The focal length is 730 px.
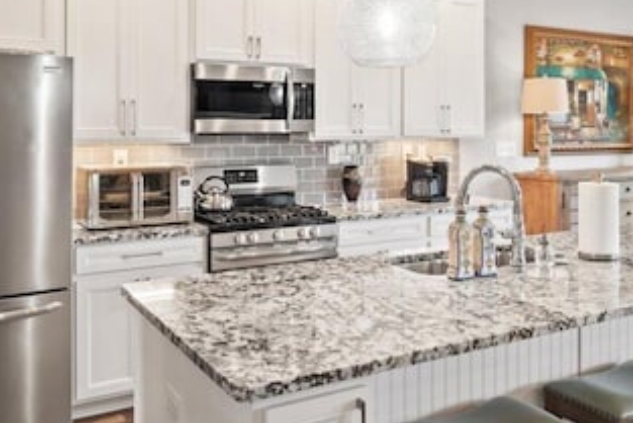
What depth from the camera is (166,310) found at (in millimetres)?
2137

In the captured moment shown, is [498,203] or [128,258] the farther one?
[498,203]

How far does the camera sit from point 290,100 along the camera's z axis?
4306 mm

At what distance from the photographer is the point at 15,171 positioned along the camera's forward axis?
332 centimetres

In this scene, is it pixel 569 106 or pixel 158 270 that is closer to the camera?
pixel 158 270

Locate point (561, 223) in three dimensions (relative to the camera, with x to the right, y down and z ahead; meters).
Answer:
(1.79, 0.09, 5.19)

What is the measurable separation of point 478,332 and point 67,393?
2.36 metres

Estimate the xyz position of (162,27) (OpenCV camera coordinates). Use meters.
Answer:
(-0.84, -1.02, 3.99)

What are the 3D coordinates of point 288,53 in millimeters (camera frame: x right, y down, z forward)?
(-168, -952, 4327)

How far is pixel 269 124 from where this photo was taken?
428 cm

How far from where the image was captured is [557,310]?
2013mm

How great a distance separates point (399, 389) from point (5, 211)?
6.82ft

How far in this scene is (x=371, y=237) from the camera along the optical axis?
14.6ft

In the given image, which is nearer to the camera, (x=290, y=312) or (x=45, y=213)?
(x=290, y=312)

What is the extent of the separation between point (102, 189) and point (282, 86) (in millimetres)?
1174

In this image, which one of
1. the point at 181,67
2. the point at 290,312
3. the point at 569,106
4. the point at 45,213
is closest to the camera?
the point at 290,312

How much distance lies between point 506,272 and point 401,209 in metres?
2.09

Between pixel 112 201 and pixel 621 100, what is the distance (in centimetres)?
453

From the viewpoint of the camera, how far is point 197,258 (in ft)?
12.9

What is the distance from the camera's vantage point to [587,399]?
216 cm

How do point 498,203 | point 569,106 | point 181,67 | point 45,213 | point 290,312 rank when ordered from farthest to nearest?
point 569,106
point 498,203
point 181,67
point 45,213
point 290,312

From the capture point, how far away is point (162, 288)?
2.42m

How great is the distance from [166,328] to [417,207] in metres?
2.93
